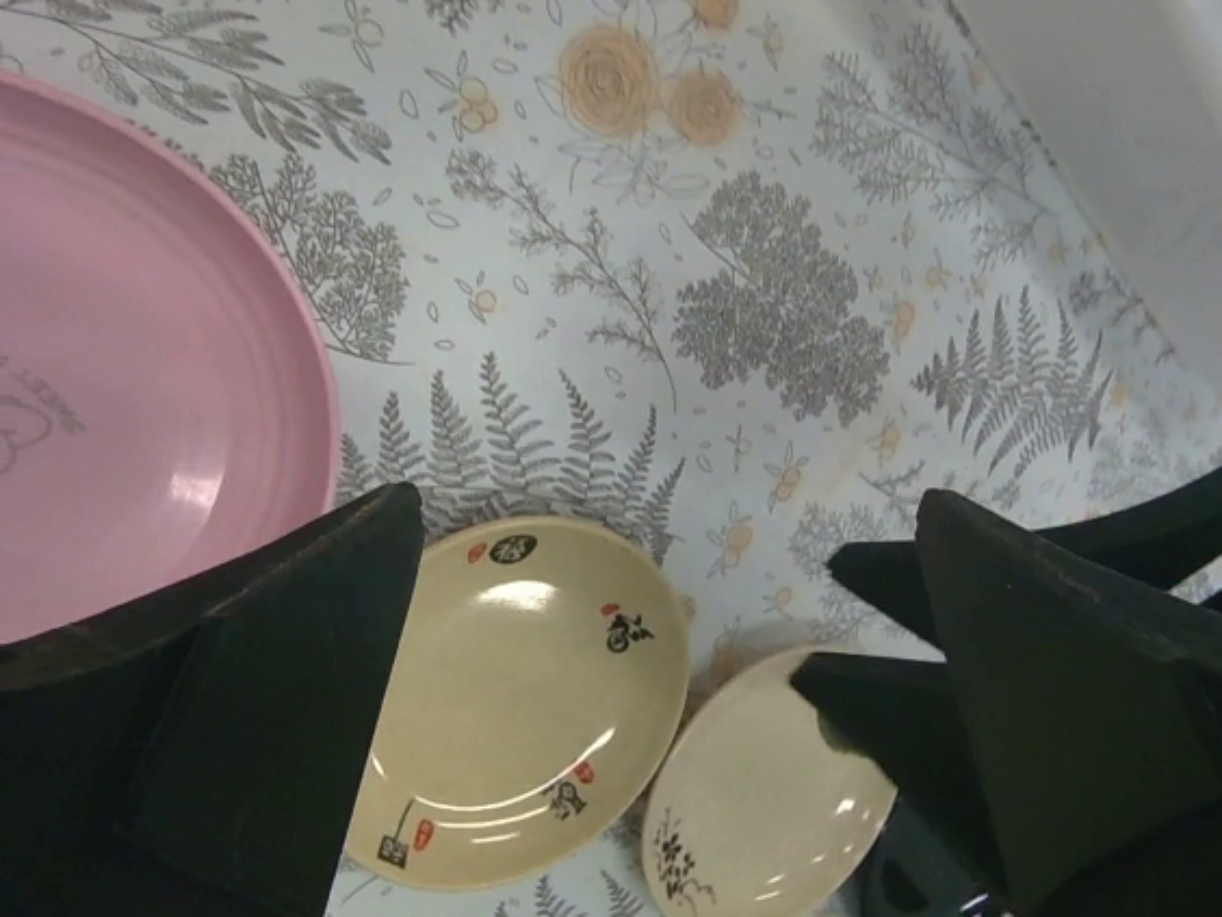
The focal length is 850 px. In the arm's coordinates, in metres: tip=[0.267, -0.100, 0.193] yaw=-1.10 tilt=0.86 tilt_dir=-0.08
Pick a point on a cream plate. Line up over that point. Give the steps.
Cream plate: at (536, 690)
Spot straight below the gripper: (412, 379)
Gap right in the image ~ 0.044 m
Gap up in the image ~ -0.130 m
Image right, in the arm's axes = (cos(yaw), sin(yaw)) = (cos(-1.10), sin(-1.10)) = (0.454, -0.891)
Image up, in the arm's axes = (-sin(yaw), cos(yaw)) = (0.891, 0.454)
Move = gap right * image right + gap up * image up = 0.044 * (0.454, -0.891) + (-0.130) * (0.891, 0.454) = (-0.096, -0.098) m
New position = tip + move = (0.267, -0.100) + (-0.096, -0.098) = (0.171, -0.198) m
Distance to move = sqrt((-0.096)**2 + (-0.098)**2) = 0.137 m
Lined up to begin with (within 0.02 m)? 0.137 >= 0.02, so no
